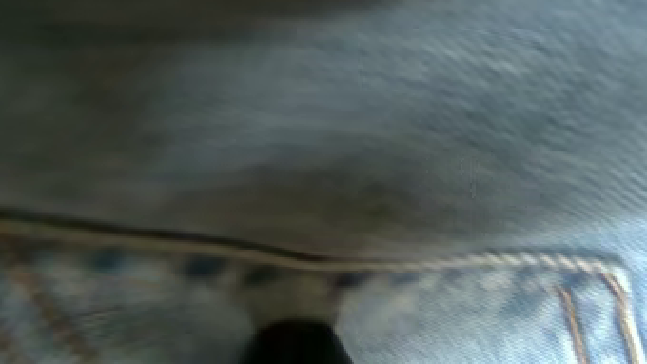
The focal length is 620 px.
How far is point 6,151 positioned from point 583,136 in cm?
7.2

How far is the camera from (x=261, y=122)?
0.075m

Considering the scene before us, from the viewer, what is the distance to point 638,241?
89 mm

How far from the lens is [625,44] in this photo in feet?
0.231

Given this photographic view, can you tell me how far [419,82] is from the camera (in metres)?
0.072

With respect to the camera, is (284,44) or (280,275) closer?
(284,44)

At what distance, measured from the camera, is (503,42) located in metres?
0.069

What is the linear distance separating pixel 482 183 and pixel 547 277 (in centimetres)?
2.1

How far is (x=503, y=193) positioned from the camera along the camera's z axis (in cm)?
8.3

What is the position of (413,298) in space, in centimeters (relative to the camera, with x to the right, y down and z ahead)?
(1.3, 1.7, 9.4)

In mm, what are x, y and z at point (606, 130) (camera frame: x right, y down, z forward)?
(35, -7, 78)

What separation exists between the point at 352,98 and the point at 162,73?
0.022 m

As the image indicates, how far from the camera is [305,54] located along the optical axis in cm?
6.9

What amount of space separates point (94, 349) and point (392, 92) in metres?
0.061

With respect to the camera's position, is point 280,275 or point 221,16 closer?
point 221,16

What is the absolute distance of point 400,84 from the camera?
73 mm

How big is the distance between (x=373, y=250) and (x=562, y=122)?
30 mm

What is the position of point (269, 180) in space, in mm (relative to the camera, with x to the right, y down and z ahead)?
(-7, 0, 81)

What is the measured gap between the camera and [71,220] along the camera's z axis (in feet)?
0.272
